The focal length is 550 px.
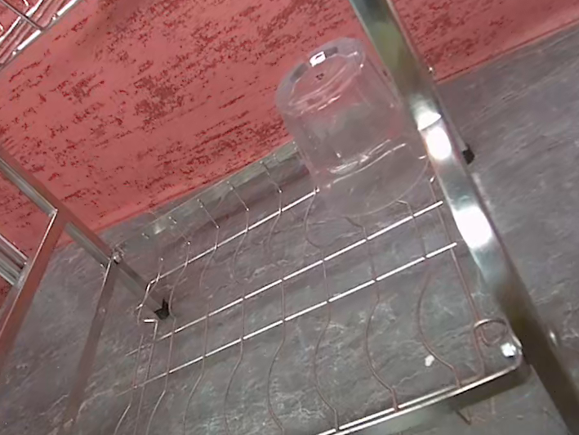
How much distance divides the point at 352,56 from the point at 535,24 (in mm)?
260

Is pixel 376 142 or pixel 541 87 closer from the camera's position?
pixel 376 142

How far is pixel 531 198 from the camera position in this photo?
39.9 centimetres

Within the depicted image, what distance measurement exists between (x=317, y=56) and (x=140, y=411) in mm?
317

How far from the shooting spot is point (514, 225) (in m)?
0.391

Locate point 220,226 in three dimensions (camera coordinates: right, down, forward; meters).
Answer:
(-0.078, 0.010, 0.597)

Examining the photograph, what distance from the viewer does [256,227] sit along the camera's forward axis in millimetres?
558

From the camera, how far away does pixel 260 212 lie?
0.573 meters

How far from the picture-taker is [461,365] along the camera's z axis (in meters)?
0.344

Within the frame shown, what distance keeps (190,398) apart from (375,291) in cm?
17.3

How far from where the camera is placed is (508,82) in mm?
490

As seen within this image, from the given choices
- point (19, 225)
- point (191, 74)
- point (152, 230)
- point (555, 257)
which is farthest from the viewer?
point (19, 225)

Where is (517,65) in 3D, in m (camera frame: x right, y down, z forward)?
(0.194, -0.123, 0.498)

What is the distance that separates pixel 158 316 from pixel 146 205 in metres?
0.263

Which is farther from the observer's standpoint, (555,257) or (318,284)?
(318,284)

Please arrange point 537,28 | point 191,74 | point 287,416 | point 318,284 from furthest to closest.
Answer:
1. point 191,74
2. point 537,28
3. point 318,284
4. point 287,416

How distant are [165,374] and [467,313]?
0.266 metres

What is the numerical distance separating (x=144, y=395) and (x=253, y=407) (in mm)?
129

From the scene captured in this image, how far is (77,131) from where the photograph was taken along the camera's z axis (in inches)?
27.26

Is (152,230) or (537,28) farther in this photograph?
(152,230)

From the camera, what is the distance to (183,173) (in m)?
0.721

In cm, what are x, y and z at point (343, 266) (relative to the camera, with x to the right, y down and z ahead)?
(4.1, 3.7, 45.5)

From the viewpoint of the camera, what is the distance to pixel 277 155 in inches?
24.85
